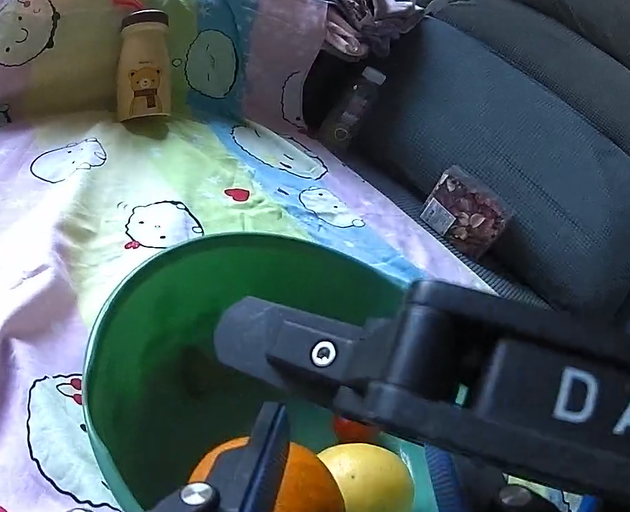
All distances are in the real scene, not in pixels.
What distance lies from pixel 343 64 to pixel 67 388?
0.691m

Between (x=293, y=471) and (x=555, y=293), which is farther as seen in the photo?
(x=555, y=293)

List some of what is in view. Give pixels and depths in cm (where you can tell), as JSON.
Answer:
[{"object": "lemon", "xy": [373, 489], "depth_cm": 17.1}, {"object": "green bowl", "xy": [137, 355], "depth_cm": 20.7}, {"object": "bear-label bottle", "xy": [146, 68], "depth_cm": 42.9}, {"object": "clear snack box", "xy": [466, 211]}]

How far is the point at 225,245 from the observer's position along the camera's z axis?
0.766 feet

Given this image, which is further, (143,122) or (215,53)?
(215,53)

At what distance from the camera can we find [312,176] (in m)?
0.566

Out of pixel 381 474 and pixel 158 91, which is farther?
pixel 158 91

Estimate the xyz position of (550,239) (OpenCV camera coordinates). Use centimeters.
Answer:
(37.2, -3.5, 59.5)

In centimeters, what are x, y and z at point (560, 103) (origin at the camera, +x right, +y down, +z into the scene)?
(45.5, -31.0, 66.8)

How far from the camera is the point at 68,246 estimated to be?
260mm

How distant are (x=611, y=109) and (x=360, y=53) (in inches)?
19.71

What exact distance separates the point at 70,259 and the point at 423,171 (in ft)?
1.899

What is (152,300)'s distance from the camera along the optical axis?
204mm

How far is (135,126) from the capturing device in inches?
17.87

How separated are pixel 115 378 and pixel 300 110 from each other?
2.090 feet

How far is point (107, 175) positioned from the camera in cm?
34.9

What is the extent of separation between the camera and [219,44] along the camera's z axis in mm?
572

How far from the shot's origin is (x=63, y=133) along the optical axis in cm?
38.0
